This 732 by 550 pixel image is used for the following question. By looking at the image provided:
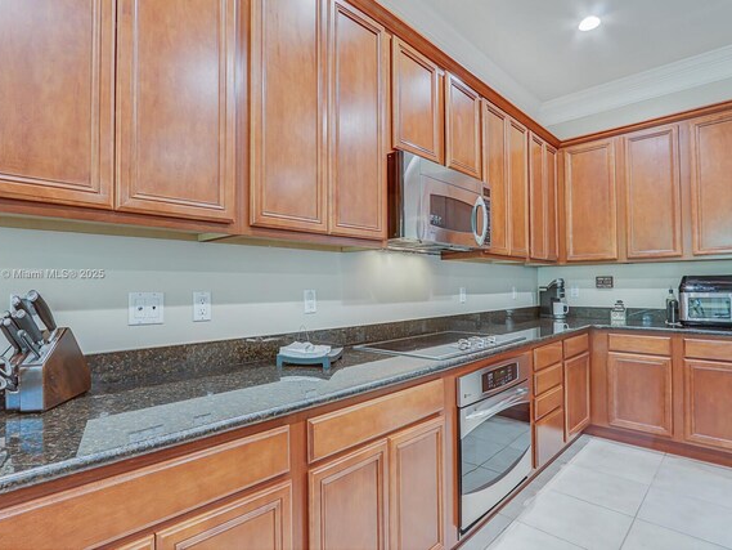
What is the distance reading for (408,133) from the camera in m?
2.05

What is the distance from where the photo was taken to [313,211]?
1613mm

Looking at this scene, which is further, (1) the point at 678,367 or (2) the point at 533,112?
(2) the point at 533,112

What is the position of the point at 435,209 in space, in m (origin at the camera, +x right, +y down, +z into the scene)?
(0.34, -0.33, 2.09)

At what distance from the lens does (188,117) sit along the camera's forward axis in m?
1.28

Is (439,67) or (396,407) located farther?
(439,67)

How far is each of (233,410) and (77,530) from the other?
0.38m

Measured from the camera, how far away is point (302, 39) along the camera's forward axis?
1.60 m

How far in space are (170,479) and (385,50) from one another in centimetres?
189

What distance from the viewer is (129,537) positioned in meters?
0.87

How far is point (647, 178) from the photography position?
3.30 m

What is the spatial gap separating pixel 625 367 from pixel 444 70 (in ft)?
8.05

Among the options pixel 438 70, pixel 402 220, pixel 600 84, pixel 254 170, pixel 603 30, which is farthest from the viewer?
pixel 600 84

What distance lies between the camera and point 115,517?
33.2 inches

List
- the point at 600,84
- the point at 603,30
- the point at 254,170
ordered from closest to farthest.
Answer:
the point at 254,170 → the point at 603,30 → the point at 600,84

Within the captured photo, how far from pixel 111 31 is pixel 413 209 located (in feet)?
4.24

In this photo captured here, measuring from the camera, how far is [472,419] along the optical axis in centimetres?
185

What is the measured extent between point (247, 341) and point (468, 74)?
1.97 metres

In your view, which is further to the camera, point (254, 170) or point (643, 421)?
point (643, 421)

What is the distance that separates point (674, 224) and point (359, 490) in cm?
313

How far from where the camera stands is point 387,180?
1.93 meters

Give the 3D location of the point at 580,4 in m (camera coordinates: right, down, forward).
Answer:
(1.29, -1.63, 2.56)

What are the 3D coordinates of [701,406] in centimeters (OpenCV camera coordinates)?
(222, 87, 285)
